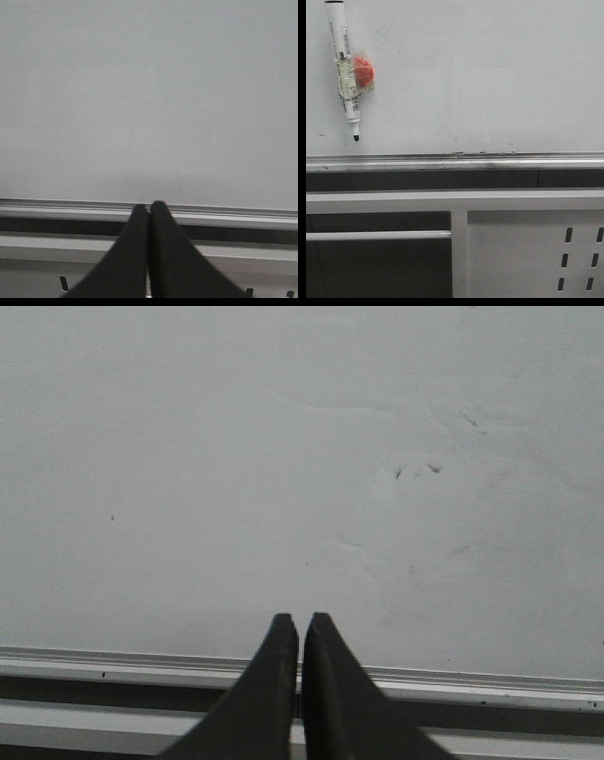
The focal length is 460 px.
Sighting down the gripper, is the board at (237,449) within 5 cm of that line? -> Yes
What is the projected distance from the fingertips to the board at (237,449) along the approach direction? -> 13.0 cm
